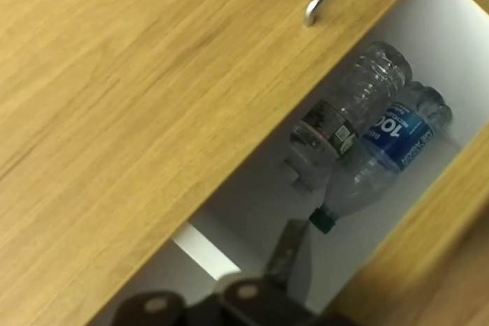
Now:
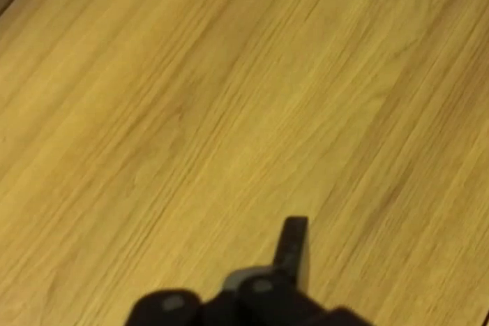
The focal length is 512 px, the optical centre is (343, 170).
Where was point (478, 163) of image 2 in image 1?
[284, 34]
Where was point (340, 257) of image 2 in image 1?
[147, 79]
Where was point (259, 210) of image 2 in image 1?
[85, 20]
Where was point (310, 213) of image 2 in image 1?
[130, 36]
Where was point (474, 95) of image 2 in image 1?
out of view
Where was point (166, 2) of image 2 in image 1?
out of view
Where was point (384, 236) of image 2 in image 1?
[190, 72]
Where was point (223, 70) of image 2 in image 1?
out of view
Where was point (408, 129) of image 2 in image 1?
out of view
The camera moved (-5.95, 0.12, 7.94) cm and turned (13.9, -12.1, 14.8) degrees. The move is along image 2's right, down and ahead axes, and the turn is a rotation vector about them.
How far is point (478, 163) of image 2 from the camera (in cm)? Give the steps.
Same point in image 1: (284, 34)
Lens distortion: small
With the camera's turn undone = (284, 34) rotated by (-13.9, 12.1, -14.8) degrees = (376, 166)
Disparity in x = 376 - 478 = -102 px
Pixels from centre = 376 - 343 = 33 px
Depth = (focal length * move right - pixels from centre * move ahead) / disparity = (512 * (-5.95) - 33 * 7.94) / (-102) = (-3046.4 - 262.02) / (-102) = -3308.42 / (-102) = 32.4 cm
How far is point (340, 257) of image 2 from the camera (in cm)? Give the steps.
Same point in image 1: (147, 79)
Lens distortion: small
With the camera's turn undone = (147, 79) rotated by (-13.9, 12.1, -14.8) degrees = (263, 241)
Disparity in x = 263 - 340 = -77 px
Pixels from centre = 263 - 343 = -80 px
Depth = (focal length * move right - pixels from centre * move ahead) / disparity = (512 * (-5.95) - (-80) * 7.94) / (-77) = (-3046.4 - (-635.2)) / (-77) = -2411.2 / (-77) = 31.3 cm
